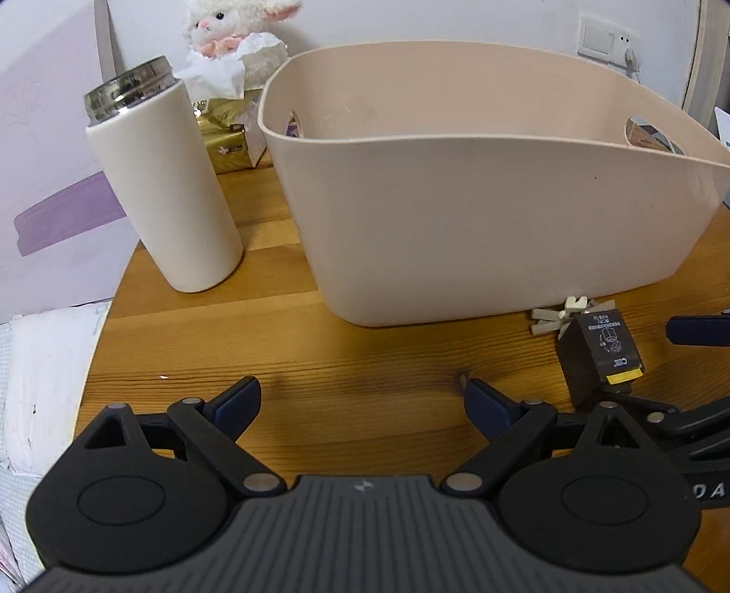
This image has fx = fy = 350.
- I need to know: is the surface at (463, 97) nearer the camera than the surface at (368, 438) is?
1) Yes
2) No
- 2) No
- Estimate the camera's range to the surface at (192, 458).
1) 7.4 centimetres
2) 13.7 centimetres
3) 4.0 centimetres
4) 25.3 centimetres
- 1) 7.4 centimetres
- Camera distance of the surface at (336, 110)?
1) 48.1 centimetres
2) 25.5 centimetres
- 2) 25.5 centimetres
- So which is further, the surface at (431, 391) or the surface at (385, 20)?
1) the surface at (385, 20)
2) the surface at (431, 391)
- 1) the surface at (385, 20)
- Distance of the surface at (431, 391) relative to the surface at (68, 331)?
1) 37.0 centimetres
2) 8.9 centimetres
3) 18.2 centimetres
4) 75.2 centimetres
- 4) 75.2 centimetres
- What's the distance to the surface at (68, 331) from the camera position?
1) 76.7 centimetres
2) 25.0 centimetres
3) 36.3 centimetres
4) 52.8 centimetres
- 4) 52.8 centimetres
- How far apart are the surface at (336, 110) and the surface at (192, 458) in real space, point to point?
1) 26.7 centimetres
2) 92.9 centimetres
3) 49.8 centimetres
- 1) 26.7 centimetres
